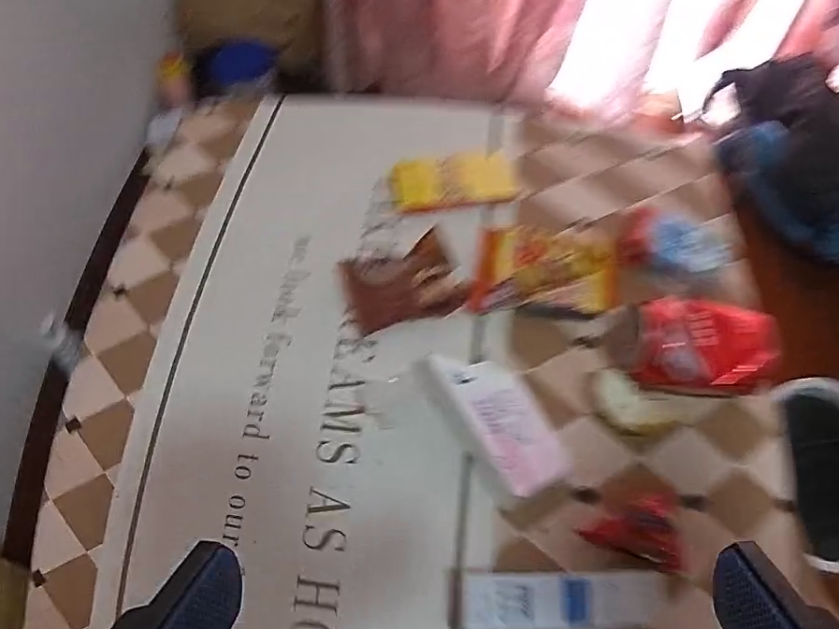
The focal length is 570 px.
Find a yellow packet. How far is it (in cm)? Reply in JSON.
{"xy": [452, 181], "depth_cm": 47.6}
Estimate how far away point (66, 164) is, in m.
0.70
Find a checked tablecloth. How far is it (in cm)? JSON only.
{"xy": [283, 268], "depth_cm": 43.4}
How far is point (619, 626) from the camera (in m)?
0.31
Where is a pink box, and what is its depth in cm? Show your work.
Pixel: (503, 422)
Opposite edges: (456, 359), (542, 490)
Apparent span = √((542 - 456)² + (490 - 359)²) = 157 px
True span ≈ 10.2 cm
Depth = focal length × true span / apparent span = 570 × 10.2 / 157 = 37.0 cm
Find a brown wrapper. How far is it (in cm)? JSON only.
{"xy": [400, 287], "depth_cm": 41.4}
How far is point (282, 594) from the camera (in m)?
0.33
